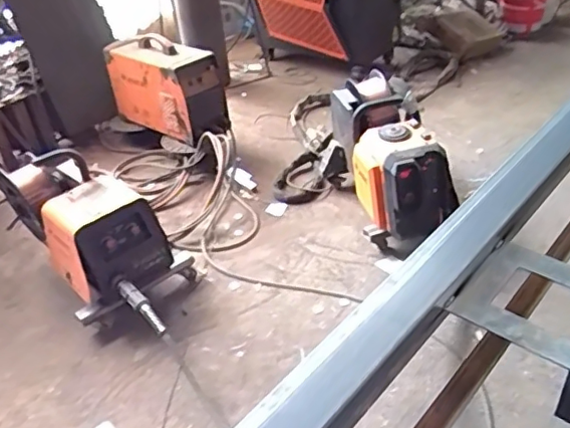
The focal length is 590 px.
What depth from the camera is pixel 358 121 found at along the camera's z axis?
6.274 ft

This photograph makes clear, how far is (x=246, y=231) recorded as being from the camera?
2051 millimetres

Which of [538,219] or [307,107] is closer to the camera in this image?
[538,219]

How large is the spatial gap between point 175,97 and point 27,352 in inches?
41.54

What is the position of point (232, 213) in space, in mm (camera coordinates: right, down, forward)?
(-186, -2, 2123)

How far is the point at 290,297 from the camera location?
5.804ft

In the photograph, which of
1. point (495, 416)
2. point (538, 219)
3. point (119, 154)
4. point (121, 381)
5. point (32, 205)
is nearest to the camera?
point (495, 416)

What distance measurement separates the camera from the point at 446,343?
5.273 feet

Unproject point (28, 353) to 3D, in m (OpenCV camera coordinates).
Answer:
(-0.711, 0.387, 1.698)

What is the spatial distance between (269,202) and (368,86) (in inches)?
21.56

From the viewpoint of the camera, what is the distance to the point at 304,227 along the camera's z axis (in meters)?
2.10

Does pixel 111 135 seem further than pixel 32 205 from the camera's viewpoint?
Yes

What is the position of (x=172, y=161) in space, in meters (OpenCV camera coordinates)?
(-0.442, -0.207, 2.366)

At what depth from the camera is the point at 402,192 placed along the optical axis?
66.50 inches

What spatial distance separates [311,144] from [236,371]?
1.13 metres

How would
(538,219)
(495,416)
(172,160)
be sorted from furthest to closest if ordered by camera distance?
(172,160)
(538,219)
(495,416)

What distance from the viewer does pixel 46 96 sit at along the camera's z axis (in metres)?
2.46

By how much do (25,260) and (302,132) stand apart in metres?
1.20

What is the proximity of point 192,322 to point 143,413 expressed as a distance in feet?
1.02

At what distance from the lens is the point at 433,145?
1.74 m

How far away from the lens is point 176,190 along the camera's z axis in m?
2.30

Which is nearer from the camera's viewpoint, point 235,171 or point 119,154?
point 235,171

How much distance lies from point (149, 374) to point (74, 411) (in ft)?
0.64
